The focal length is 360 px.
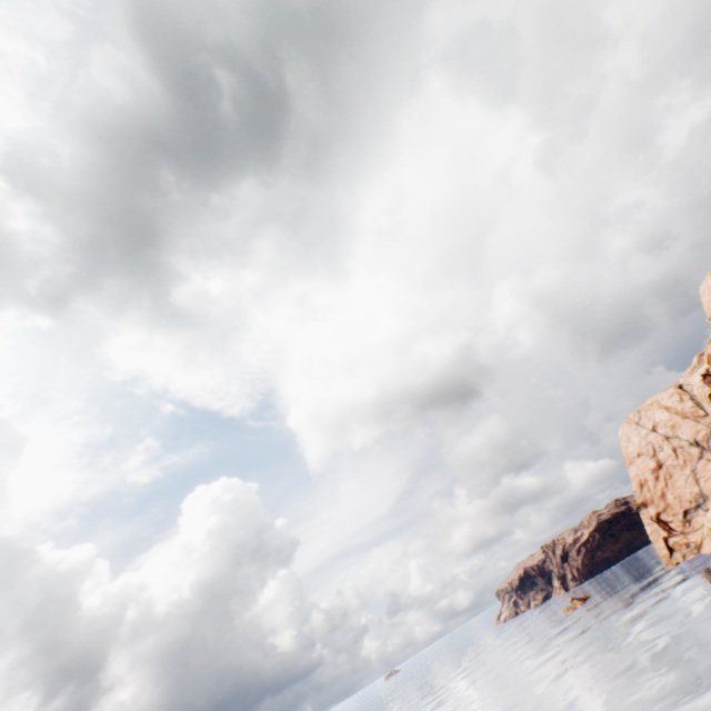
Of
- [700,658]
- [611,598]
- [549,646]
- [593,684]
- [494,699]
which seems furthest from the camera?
[611,598]

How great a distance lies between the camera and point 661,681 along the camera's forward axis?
3225cm

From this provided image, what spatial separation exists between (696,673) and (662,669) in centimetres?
515

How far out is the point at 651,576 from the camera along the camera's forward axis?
2869 inches

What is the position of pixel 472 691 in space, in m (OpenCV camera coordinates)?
(23.53, 67.47, 71.38)

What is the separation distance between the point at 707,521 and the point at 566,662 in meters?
33.3

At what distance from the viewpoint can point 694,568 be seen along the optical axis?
2351 inches

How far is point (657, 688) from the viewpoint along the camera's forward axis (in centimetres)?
3167

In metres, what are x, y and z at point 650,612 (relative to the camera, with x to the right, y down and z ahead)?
(43.04, 37.53, 51.88)

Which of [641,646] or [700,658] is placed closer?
[700,658]

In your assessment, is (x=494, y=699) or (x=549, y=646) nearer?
(x=494, y=699)

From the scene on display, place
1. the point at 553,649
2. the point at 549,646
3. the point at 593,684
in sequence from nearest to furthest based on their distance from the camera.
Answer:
1. the point at 593,684
2. the point at 553,649
3. the point at 549,646

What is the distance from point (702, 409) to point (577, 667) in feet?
192

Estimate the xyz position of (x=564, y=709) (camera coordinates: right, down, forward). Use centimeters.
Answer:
(2284, 3860, 3878)

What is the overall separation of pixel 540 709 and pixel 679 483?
62.3 metres

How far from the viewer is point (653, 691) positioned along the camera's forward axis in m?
31.5

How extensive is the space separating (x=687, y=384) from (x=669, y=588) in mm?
43031

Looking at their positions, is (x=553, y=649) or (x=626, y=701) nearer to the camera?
(x=626, y=701)

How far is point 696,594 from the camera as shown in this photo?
156 ft

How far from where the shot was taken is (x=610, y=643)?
4969 centimetres

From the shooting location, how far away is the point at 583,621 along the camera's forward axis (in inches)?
2800

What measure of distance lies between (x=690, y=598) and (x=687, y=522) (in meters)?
37.8

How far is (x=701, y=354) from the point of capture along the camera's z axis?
7506cm
